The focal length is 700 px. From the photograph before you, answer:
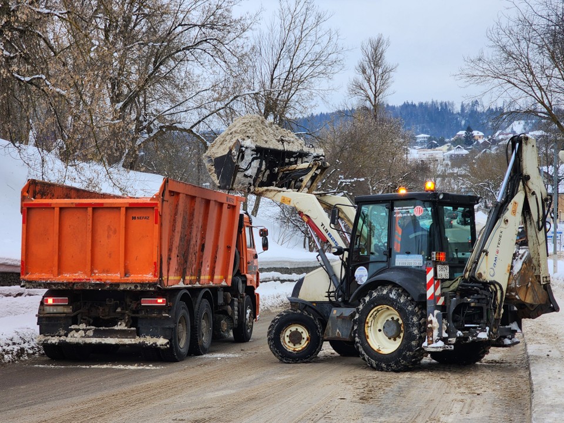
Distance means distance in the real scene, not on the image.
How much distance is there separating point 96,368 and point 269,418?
184 inches

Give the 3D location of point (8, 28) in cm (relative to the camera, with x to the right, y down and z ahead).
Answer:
(-542, -363, 1381)

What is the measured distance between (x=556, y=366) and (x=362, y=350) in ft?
8.42

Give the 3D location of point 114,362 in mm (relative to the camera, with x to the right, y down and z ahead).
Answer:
(-2671, 2399, 11094)

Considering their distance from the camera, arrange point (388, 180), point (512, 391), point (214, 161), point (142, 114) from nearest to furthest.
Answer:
point (512, 391) → point (214, 161) → point (142, 114) → point (388, 180)

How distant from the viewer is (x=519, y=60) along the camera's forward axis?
23.7 m

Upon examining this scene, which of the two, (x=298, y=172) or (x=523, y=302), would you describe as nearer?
(x=523, y=302)

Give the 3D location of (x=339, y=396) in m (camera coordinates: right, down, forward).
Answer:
(0.62, 2.01, 7.57)

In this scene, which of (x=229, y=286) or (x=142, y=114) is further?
(x=142, y=114)

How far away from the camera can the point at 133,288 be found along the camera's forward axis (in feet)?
33.5

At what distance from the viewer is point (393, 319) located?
9.51 metres

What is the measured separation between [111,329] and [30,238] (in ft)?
6.13

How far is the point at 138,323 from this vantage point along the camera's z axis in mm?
10516

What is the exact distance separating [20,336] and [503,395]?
25.5ft

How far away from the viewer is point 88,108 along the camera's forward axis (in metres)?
13.6

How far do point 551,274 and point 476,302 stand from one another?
27239mm

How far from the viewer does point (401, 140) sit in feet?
175

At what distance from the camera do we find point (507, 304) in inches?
392

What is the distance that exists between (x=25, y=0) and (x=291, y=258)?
18.6 meters

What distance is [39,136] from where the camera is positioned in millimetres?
16266

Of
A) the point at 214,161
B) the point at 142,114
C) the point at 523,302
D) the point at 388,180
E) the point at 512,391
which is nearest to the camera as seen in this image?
the point at 512,391

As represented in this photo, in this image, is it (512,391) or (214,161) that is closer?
(512,391)

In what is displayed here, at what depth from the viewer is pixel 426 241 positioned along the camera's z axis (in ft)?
32.3
